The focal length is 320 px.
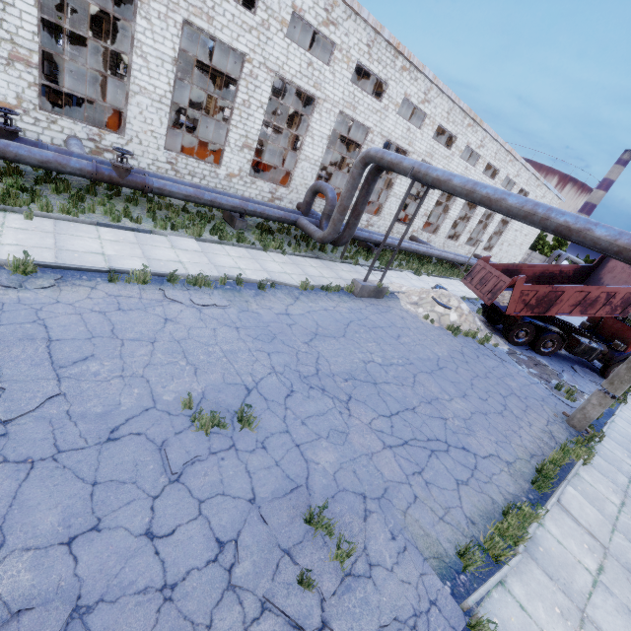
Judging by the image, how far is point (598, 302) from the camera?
14.0 meters

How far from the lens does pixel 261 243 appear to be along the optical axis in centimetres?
1391

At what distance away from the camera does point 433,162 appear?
25484 mm

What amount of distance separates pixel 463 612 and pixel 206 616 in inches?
130

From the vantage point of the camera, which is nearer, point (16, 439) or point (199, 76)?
point (16, 439)

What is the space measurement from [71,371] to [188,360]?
1837 mm

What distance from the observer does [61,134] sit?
12.9m

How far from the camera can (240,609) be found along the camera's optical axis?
335cm

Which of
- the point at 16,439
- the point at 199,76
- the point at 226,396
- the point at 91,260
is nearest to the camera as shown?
the point at 16,439

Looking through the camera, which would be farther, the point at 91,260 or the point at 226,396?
the point at 91,260

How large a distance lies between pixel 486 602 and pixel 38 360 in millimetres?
7489

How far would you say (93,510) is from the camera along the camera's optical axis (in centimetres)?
361

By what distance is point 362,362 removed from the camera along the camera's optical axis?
341 inches

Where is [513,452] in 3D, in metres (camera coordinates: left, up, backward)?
(-4.82, -3.33, -7.70)

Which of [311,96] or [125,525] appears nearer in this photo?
[125,525]

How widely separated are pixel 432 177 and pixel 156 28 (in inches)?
497

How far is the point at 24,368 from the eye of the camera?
4746 mm

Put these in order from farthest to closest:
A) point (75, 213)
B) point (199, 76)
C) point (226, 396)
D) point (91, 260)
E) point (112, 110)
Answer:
point (199, 76) > point (112, 110) > point (75, 213) > point (91, 260) > point (226, 396)

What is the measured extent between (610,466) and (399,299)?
886cm

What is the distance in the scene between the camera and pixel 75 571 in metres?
3.13

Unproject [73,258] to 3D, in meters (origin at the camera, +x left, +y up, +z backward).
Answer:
(5.94, 1.39, -7.75)

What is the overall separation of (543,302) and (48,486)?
17.0m

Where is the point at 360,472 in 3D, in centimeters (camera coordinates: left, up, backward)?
(-78, -272, -546)
